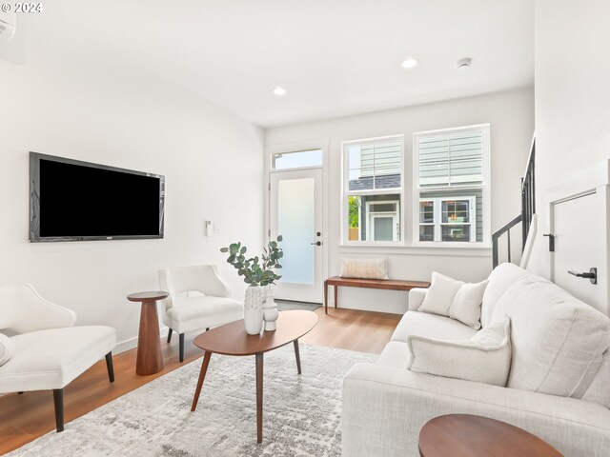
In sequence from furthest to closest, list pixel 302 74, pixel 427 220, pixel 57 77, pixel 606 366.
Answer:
pixel 427 220, pixel 302 74, pixel 57 77, pixel 606 366

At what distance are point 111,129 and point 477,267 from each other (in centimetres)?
419

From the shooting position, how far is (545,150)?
2035 mm

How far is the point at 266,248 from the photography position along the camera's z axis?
5.19 m

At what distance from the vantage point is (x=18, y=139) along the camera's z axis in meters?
2.32

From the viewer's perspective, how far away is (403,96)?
13.1 feet

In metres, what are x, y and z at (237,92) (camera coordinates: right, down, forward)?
(-0.79, -1.59, 3.86)

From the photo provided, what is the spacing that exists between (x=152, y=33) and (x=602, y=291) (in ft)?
10.8

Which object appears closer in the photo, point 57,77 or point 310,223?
point 57,77

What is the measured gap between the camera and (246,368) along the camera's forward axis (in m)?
2.56

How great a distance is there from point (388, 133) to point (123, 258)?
3515mm

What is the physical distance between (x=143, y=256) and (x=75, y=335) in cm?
123

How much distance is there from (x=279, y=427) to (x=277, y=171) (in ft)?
12.9

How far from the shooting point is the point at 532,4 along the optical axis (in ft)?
7.75

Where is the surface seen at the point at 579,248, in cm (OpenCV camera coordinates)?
(113, 8, 136)

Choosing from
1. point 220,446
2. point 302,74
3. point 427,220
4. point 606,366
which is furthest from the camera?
point 427,220

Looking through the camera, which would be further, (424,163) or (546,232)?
(424,163)

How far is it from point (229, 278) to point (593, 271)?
12.6ft

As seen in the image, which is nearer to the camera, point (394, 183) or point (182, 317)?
point (182, 317)

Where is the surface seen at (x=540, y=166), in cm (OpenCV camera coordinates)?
(157, -42, 219)

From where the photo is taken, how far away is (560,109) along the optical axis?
1.67 meters

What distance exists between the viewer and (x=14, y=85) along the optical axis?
2.30m

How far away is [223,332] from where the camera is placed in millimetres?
2158
